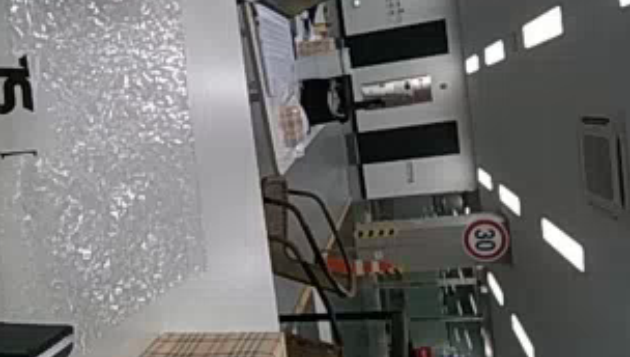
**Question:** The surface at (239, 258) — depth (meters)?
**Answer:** approx. 0.575 m

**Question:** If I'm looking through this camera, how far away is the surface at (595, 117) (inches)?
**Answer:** approx. 156.1 in

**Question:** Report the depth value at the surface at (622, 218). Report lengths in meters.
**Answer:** approx. 3.754 m

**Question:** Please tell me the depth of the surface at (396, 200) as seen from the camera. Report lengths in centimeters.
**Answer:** approx. 1068.4 cm

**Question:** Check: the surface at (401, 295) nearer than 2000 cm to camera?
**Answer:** yes

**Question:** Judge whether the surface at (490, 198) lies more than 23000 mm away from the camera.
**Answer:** no

